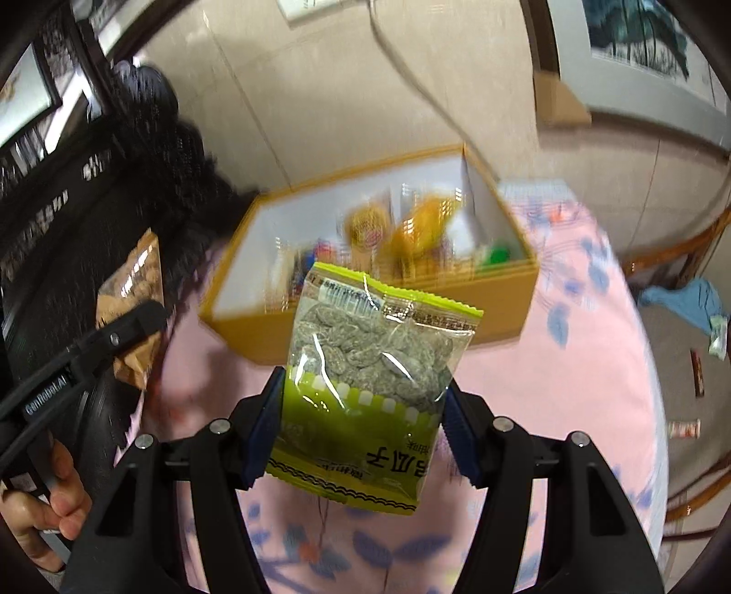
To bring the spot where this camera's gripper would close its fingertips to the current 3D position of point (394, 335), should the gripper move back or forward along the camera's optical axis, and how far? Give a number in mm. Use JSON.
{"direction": "back", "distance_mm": 19}

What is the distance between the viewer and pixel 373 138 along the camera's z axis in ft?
1.393

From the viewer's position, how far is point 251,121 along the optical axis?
406 mm

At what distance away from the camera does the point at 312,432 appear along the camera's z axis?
10.2 centimetres

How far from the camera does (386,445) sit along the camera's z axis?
9.7cm

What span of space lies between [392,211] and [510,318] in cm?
23.3

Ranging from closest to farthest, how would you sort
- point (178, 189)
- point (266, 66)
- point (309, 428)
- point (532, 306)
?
1. point (309, 428)
2. point (532, 306)
3. point (266, 66)
4. point (178, 189)

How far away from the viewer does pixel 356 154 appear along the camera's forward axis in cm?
45.3

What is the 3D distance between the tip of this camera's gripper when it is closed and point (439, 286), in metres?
0.104

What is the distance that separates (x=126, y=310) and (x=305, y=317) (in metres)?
0.116

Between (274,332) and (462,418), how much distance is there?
0.224m

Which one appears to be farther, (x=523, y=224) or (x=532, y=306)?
(x=523, y=224)

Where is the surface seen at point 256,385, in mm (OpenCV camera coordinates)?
(-138, 112, 336)

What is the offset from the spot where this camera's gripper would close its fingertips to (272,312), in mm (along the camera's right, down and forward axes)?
(-82, -25, 113)

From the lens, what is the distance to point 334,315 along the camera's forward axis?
117 millimetres

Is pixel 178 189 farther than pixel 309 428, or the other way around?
pixel 178 189

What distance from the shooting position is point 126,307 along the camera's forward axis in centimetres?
12.4

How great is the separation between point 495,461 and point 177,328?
1.779 ft

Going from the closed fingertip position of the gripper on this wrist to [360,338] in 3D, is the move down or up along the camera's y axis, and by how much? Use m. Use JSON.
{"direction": "up", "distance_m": 0.021}

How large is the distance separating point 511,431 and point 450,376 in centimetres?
3.5

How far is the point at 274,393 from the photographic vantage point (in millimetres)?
98

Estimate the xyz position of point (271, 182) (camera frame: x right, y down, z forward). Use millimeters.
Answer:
(-186, -237, 516)

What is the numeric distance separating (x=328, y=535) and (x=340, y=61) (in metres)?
0.605

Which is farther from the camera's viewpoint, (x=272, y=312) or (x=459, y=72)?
(x=459, y=72)

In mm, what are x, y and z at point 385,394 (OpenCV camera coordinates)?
(9, 36, 102)

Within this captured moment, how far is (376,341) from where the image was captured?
0.110 metres

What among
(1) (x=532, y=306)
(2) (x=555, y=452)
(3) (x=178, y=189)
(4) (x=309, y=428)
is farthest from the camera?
(3) (x=178, y=189)
